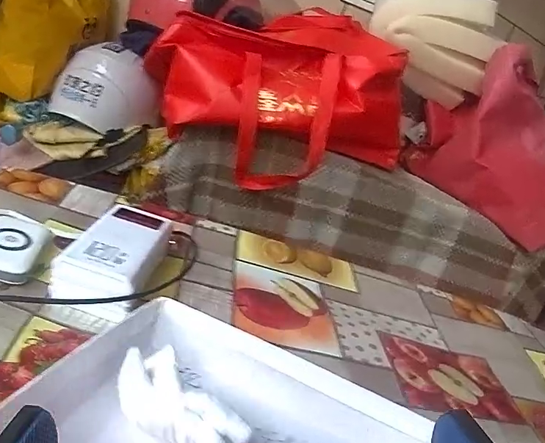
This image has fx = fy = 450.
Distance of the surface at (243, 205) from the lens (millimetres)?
Its depth is about 712 millimetres.
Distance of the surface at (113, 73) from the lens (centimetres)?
72.6 centimetres or so.
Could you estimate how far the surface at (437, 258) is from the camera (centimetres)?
About 73.5 centimetres from the camera.
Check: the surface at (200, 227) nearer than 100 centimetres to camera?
yes
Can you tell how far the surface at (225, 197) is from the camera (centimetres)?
About 70.7 centimetres.
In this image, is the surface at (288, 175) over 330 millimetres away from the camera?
yes
